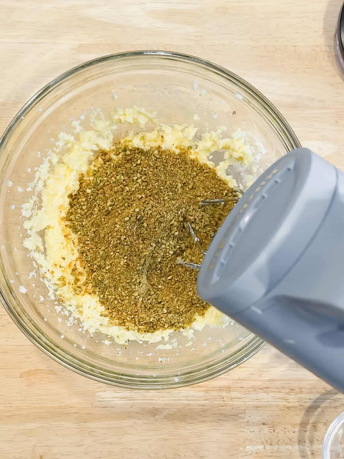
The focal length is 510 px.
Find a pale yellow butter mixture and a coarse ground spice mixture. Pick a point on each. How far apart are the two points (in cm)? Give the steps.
Pale yellow butter mixture: at (66, 183), depth: about 36.7 cm
Coarse ground spice mixture: at (144, 234), depth: about 35.8 cm
Offset across the image: about 6.7 cm
Depth offset = 36.7 - 35.8 = 0.9 cm
Distance = sqrt(offset across the image^2 + depth offset^2) = sqrt(6.7^2 + 0.9^2) = 6.8 cm
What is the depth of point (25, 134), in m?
0.357
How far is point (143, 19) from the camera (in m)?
0.365
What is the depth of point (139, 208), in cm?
35.7
